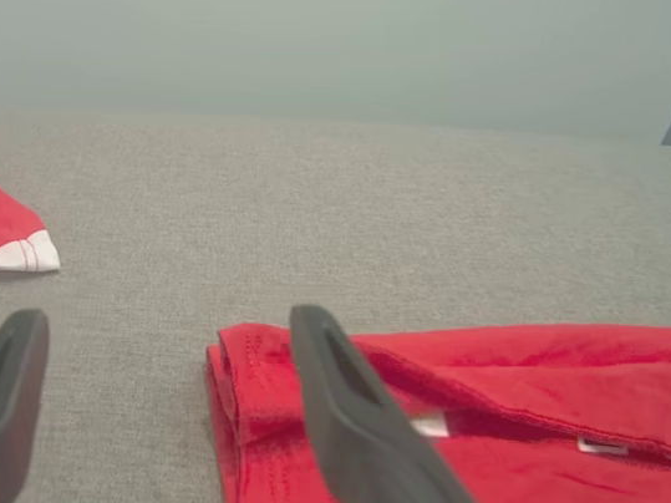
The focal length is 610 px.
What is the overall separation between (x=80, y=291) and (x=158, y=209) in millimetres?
84

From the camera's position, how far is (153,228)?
1.090ft

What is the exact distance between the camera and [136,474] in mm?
217

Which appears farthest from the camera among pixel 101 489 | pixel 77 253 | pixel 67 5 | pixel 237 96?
pixel 237 96

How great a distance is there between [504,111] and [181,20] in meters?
0.431

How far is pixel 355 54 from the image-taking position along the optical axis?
79.3 centimetres

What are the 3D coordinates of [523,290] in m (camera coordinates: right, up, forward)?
(0.093, -0.021, 0.346)

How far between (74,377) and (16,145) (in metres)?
0.231

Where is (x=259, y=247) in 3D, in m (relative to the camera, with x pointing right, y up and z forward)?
(-0.041, 0.002, 0.335)

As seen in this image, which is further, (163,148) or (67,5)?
(67,5)

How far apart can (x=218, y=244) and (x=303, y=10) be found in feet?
1.659

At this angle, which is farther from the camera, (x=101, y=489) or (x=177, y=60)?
(x=177, y=60)

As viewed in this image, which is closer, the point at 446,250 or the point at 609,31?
the point at 446,250

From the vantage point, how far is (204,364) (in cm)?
26.2

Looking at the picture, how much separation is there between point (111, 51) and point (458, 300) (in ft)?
1.950

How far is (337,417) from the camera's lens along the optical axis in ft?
0.274

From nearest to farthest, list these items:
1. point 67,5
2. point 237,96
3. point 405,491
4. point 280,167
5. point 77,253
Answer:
point 405,491
point 77,253
point 280,167
point 67,5
point 237,96

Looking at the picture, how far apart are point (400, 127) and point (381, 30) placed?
0.310 metres

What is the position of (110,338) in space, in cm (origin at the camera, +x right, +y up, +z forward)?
(-10.0, -3.9, 26.1)

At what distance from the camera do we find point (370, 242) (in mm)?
356

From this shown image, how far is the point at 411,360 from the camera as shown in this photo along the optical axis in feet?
0.830

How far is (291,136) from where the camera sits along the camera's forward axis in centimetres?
47.7

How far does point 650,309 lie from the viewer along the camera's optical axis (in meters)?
0.352
